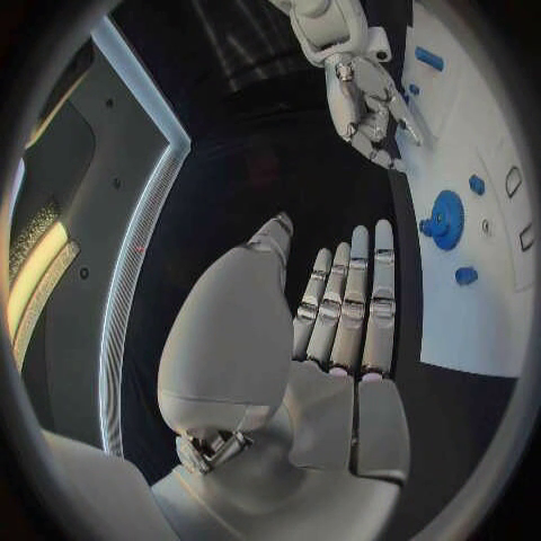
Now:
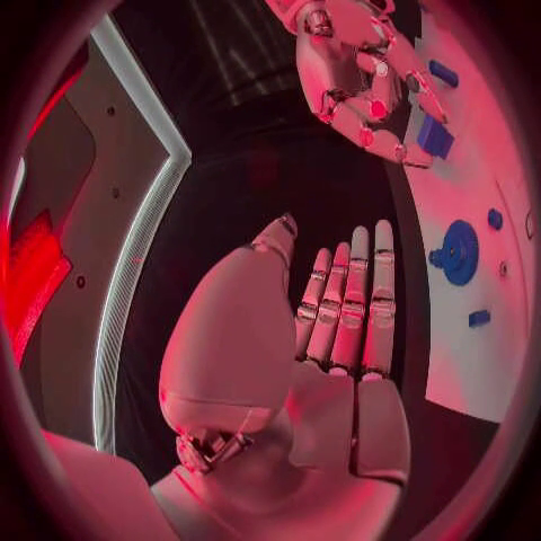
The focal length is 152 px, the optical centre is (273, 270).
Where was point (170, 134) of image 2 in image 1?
[169, 123]
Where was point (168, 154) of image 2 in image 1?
[168, 143]
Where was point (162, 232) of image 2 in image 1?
[164, 220]
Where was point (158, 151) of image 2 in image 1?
[157, 140]
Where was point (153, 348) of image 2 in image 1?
[158, 334]
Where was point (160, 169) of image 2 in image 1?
[160, 158]
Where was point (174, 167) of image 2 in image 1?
[173, 155]
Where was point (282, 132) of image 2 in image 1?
[282, 118]
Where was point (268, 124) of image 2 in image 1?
[268, 110]
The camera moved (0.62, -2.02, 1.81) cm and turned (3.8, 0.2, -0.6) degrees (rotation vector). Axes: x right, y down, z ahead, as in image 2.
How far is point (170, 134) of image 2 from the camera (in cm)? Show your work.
Match in image 1: (169, 123)
Lens distortion: too large to triangulate
Estimated depth ≈ 97.0 cm
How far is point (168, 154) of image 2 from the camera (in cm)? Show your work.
Match in image 1: (168, 143)
Lens distortion: too large to triangulate
Estimated depth ≈ 104.8 cm
